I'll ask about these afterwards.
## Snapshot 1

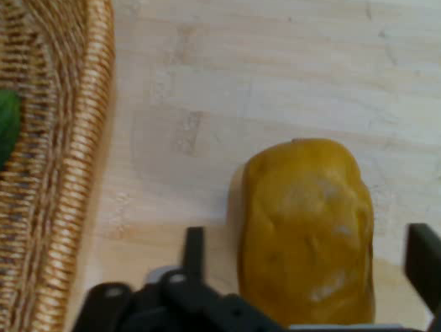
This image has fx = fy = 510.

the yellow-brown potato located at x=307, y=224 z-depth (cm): 19.1
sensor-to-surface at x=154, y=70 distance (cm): 26.2
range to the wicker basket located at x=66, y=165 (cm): 17.6
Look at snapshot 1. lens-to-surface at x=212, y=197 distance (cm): 24.6
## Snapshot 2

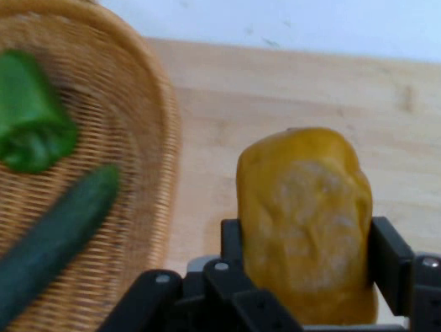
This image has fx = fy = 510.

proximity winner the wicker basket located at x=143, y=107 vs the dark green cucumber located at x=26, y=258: dark green cucumber
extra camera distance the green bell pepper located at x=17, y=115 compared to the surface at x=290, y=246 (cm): 19.4
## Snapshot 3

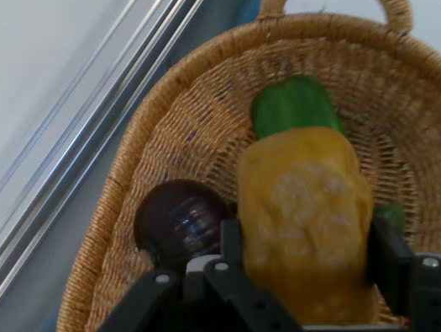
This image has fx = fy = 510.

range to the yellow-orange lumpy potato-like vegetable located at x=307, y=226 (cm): 16.4
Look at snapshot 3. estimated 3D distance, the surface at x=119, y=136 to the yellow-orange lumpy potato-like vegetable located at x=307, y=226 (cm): 43.4
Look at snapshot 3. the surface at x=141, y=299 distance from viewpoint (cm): 12.2
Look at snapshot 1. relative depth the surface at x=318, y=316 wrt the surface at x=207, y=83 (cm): -7.0
